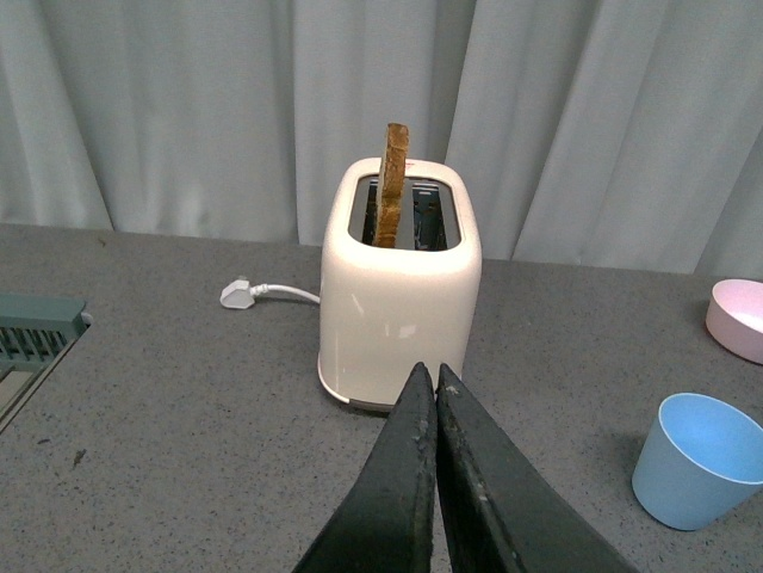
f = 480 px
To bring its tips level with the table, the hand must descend 26.7 cm.
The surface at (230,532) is 0.0 cm above the table.
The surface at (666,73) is 25.7 cm above the table.
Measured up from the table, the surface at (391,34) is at 27.3 cm.
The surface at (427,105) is 20.1 cm above the table.
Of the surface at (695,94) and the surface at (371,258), the surface at (371,258) is lower.
